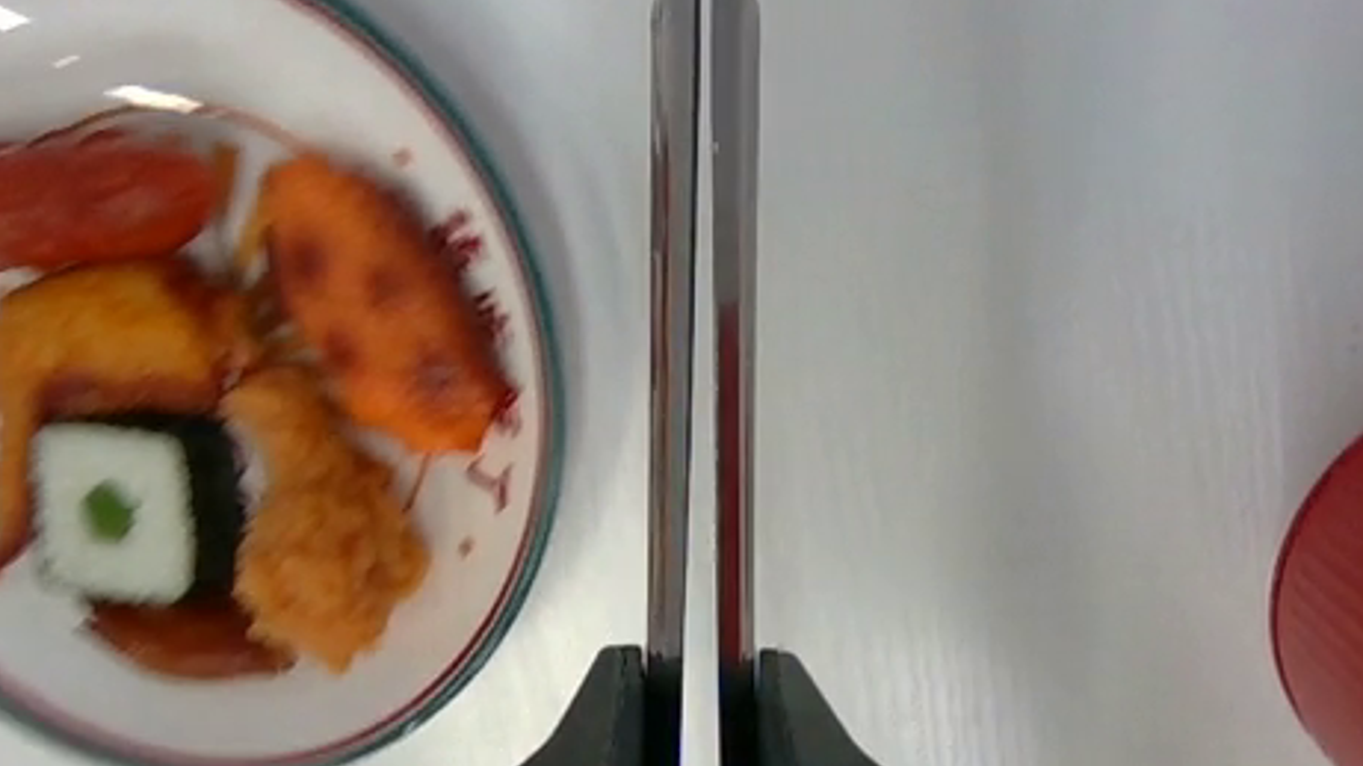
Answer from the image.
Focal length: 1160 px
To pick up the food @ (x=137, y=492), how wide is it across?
roughly 4.7 centimeters

